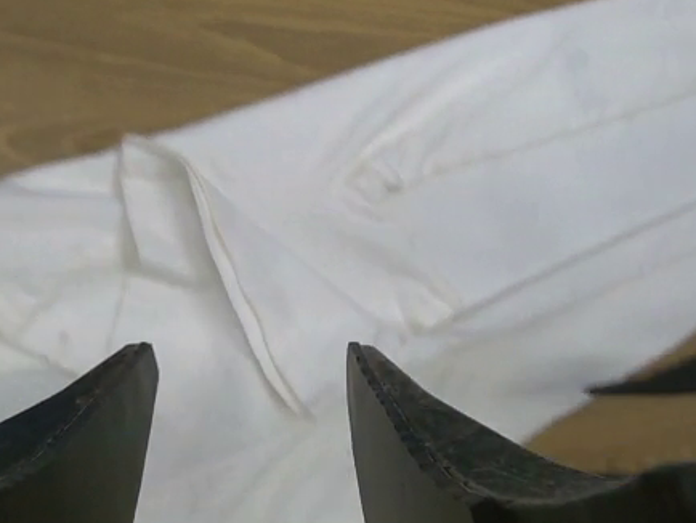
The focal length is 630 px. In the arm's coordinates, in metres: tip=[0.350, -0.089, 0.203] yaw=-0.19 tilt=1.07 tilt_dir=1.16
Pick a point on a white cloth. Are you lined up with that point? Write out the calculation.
White cloth: pixel (520, 204)
Going straight down, the gripper lands at: (134, 366)
Gap right in the picture ≈ 0.257 m
Gap up in the picture ≈ 0.108 m
Picture right, in the arm's axes = (cos(yaw), sin(yaw)) = (cos(-0.19), sin(-0.19)) = (0.982, -0.189)
Picture up, in the arm's axes = (-sin(yaw), cos(yaw)) = (0.189, 0.982)
Move = gap right · picture right + gap up · picture up = 0.257 · (0.982, -0.189) + 0.108 · (0.189, 0.982) = (0.273, 0.057) m
New position = tip + move = (0.350, -0.089) + (0.273, 0.057) = (0.623, -0.032) m
Length of the move = √(0.273² + 0.057²) = 0.279 m
Lined up (within 0.02 m)? 0.279 ≥ 0.02, so no
